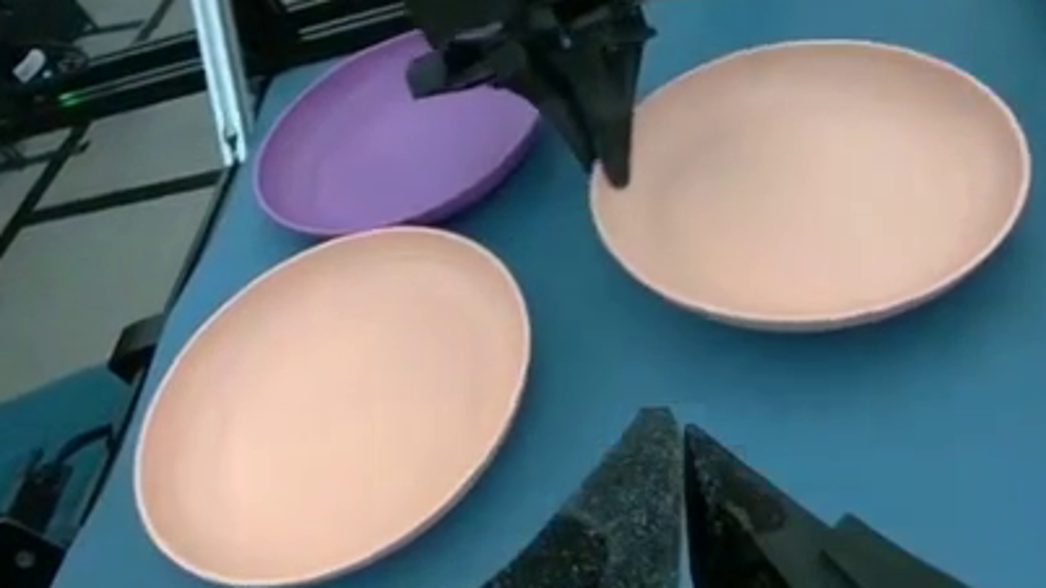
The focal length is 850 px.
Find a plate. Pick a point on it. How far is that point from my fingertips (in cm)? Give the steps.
Where the fingertips would meet: at (666, 439), depth ~ 10.9 cm
Plate: at (815, 173), depth ~ 41.0 cm
Ahead = object depth - fingertip depth = 41.0 - 10.9 = 30.1 cm
Right of the fingertips ~ 10.2 cm
Down from the fingertips ~ -7.8 cm
Straight-line distance = sqrt(ahead**2 + right**2 + down**2) = sqrt(30.1**2 + 10.2**2 + (-7.8)**2) = 32.7 cm
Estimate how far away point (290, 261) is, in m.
0.445
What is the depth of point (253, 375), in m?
0.422
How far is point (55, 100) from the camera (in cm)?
69.1
